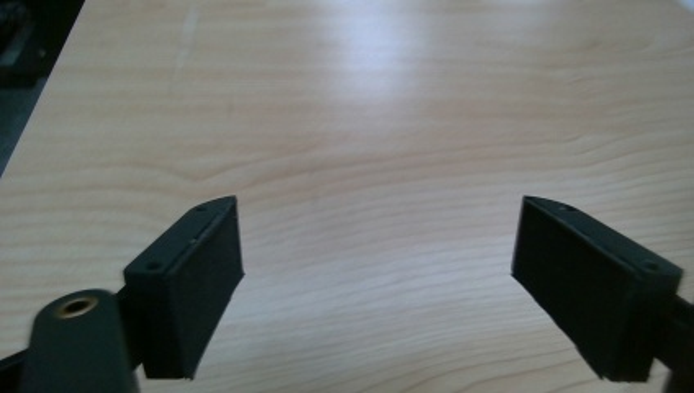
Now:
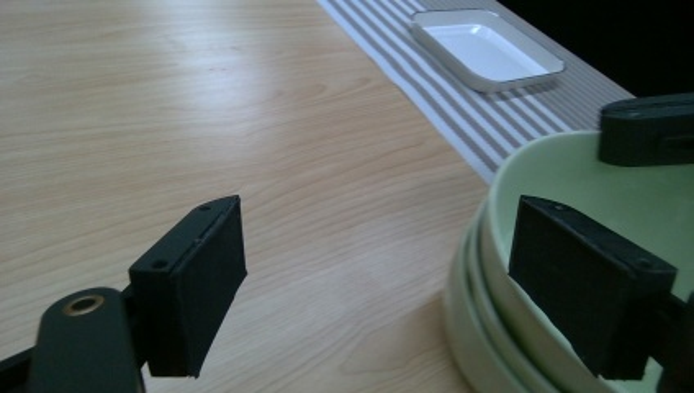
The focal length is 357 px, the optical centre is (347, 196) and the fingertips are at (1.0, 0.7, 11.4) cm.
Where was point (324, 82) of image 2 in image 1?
[649, 36]
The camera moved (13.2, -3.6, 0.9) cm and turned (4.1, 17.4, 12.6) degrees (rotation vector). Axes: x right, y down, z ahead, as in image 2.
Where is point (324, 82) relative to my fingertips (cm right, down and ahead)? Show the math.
Match in image 1: (649, 36)
Lens distortion: small
Without the rotation = (649, 36) rotated by (-4.1, -17.4, -12.6) degrees = (463, 49)
Disparity in x = 463 - 324 = 139 px
Pixels from centre = 463 - 347 = 116 px
Depth = (focal length * move right - pixels from centre * move ahead) / disparity = (357 * 13.2 - 116 * 0.9) / 139 = (4712.4 - 104.4) / 139 = 4608 / 139 = 33.2 cm
Right of the camera = (x - centre x) * depth / focal length = (324 - 347) * 33.2 / 357 = -2.1 cm
Down from the camera = (y - centre y) * depth / focal length = (82 - 196) * 33.2 / 357 = -10.6 cm
From the fingertips = (right, down, depth) - fingertips = (-2.1, -10.6, 33.2) - (1.0, 0.7, 11.4) = (-3.1, -11.3, 21.8) cm
Would the fingertips close on that exact spot? no
